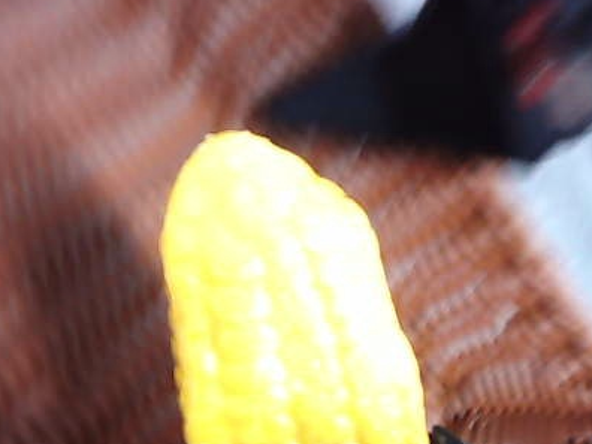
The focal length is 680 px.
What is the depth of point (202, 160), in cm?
12.1
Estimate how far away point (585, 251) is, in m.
0.509
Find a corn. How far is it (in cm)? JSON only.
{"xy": [299, 417], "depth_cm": 11.4}
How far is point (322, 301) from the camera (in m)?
0.114
